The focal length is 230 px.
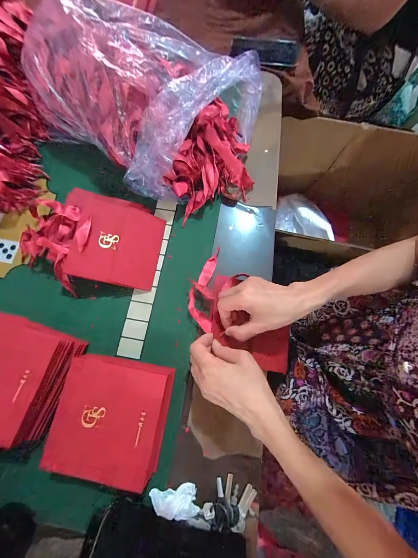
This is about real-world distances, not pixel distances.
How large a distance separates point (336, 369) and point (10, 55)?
850mm

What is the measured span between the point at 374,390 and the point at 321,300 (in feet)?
0.546

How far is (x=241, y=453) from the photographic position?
35.2 cm

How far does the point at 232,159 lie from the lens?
15.88 inches

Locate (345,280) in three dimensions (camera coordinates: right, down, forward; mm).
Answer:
(198, 3, 339)

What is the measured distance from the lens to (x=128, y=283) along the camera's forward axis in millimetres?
400

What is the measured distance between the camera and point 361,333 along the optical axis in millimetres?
388

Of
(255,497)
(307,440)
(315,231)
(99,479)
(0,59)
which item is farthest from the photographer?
(315,231)

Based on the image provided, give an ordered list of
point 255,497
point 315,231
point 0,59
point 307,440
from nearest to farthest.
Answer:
point 255,497 → point 307,440 → point 0,59 → point 315,231

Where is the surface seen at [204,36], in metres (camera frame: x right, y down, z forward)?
(-0.011, -0.600, 0.577)

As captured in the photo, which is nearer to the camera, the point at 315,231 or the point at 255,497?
the point at 255,497

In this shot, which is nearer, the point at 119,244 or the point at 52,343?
the point at 52,343

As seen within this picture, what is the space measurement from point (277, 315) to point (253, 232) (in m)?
0.230

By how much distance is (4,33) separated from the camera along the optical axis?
0.450 meters

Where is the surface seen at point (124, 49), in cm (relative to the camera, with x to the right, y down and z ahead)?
(-12.8, -34.9, 35.5)

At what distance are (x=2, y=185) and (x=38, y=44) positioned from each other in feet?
0.780

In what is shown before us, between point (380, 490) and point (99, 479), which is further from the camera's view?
point (380, 490)

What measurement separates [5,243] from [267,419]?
52.8 cm

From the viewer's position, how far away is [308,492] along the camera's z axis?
24.5 centimetres

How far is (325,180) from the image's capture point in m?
0.789

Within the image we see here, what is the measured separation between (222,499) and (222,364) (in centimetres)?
21.2

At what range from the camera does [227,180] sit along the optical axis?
45.7 cm

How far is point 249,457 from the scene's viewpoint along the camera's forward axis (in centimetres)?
35.1
